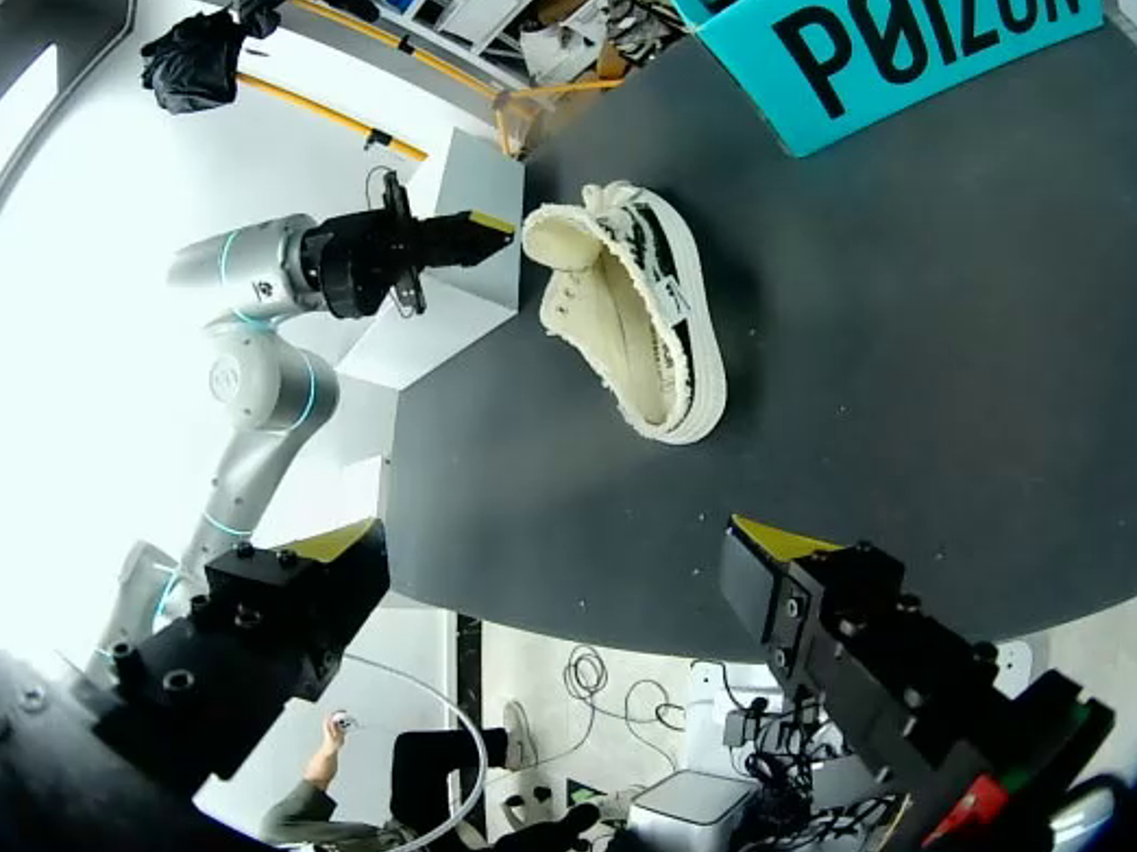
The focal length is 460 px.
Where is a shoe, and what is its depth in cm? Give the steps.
Location: (626, 336)
Edges: (551, 335), (704, 298)
Size in pixels = √((704 - 551)² + (335 - 298)²) = 157 px
Actual size ≈ 12.6 cm
Distance from the camera = focal length · actual size / size in pixels = 460 · 12.6 / 157 = 36.9 cm
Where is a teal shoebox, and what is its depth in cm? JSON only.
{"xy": [839, 31], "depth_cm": 20.1}
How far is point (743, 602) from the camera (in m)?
0.094
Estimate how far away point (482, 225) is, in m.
0.368
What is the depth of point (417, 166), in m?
2.025
